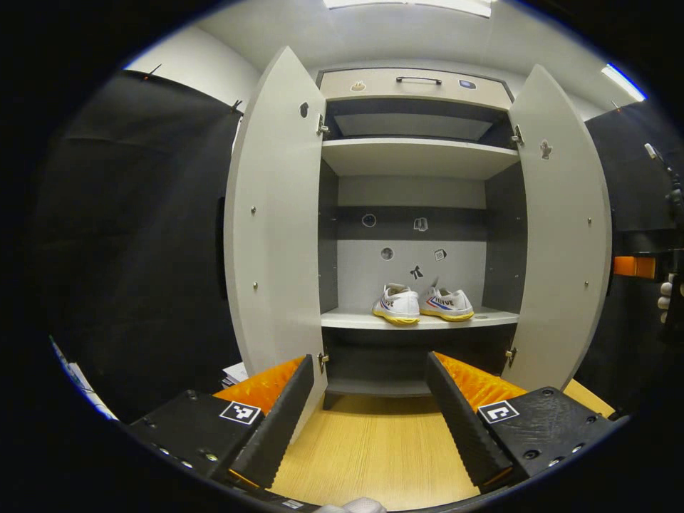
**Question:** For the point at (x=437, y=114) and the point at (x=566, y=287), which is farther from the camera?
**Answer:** The point at (x=437, y=114) is deeper.

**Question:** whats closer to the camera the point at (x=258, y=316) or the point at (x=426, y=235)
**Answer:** That's the point at (x=258, y=316).

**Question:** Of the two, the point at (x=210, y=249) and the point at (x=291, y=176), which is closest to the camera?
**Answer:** The point at (x=291, y=176), I think.

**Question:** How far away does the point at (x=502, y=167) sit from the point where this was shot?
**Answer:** Its depth is about 0.448 metres.

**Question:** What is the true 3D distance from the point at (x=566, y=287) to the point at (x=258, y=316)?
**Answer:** Around 0.507 metres, point to point.

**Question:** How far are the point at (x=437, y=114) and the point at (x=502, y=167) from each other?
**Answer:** My estimate is 0.243 metres.

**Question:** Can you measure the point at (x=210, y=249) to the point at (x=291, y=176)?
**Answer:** Estimated: 0.797 metres.

